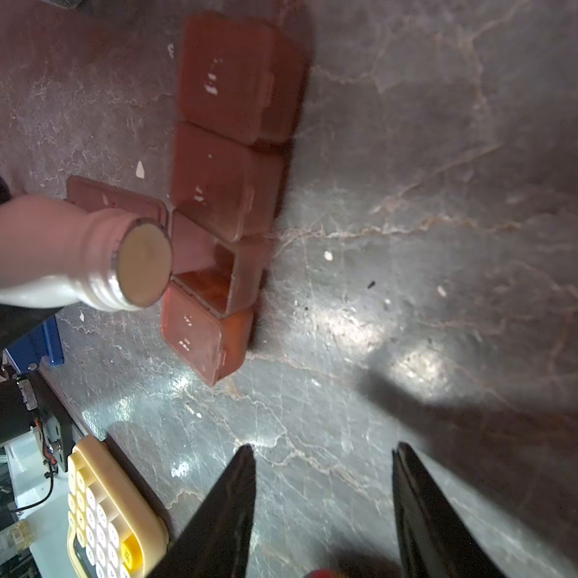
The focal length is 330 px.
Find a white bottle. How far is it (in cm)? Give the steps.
Pixel: (37, 254)
Edges: (29, 307), (45, 197)
Size in pixels = sqrt((45 - 29)^2 + (307 - 197)^2) = 111 px
Real size ≈ 3.2 cm
Depth = focal length * real size / size in pixels = 330 * 3.2 / 111 = 9.5 cm
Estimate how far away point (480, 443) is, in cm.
9.1
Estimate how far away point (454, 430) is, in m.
0.095
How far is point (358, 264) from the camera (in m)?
0.105
